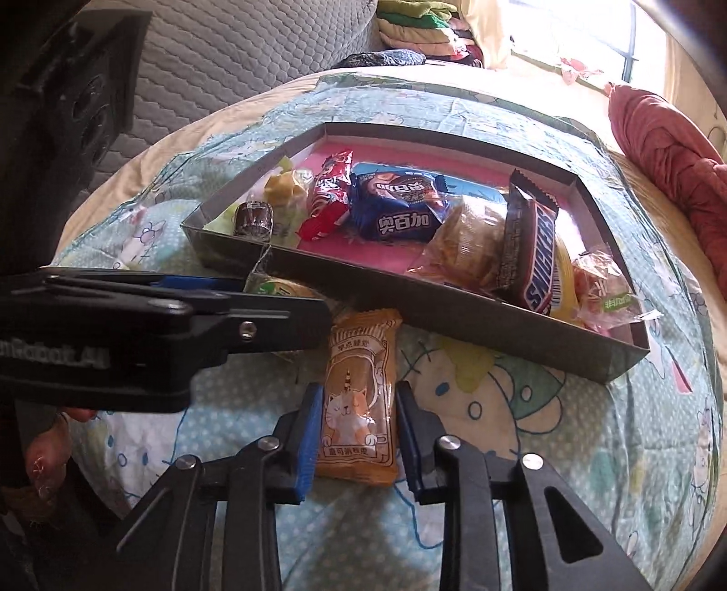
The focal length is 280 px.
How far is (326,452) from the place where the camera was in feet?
0.322

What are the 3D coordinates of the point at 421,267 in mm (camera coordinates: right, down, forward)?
(32, -26, 141)

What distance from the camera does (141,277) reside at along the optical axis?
0.353ft

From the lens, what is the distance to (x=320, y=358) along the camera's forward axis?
0.136 m

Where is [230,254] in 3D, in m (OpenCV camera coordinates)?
(-0.080, -0.039, 0.156)

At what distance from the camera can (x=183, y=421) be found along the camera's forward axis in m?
0.114

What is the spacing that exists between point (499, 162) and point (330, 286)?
24.3 centimetres

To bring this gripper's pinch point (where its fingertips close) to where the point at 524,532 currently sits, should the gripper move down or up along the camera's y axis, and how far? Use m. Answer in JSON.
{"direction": "down", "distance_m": 0.016}

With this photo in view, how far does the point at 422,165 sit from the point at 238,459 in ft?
0.928

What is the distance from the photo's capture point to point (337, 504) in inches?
3.78

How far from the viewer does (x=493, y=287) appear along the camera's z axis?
4.74 inches

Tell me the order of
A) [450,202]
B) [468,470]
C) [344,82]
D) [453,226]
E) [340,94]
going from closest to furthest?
[468,470] → [453,226] → [450,202] → [340,94] → [344,82]

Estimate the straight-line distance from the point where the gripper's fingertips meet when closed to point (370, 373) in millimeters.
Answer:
22

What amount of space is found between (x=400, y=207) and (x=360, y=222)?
2.8cm

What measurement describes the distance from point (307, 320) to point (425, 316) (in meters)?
0.060

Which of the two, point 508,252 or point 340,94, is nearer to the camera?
point 508,252

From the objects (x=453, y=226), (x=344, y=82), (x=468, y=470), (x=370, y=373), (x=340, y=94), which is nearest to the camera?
(x=468, y=470)

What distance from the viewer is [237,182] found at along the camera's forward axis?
0.199 metres

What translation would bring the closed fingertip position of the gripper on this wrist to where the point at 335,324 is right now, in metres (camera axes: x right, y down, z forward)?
(-0.013, -0.033, 0.006)

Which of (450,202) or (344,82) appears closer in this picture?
(450,202)

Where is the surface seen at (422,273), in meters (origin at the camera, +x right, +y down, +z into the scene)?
(0.032, -0.023, 0.139)

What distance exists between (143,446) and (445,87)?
2.464 feet

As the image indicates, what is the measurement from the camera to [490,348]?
0.437ft

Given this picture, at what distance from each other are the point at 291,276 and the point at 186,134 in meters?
0.504

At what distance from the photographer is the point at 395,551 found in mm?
82

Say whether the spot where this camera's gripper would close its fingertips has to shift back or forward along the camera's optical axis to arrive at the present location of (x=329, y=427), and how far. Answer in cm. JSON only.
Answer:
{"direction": "back", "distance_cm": 2.7}
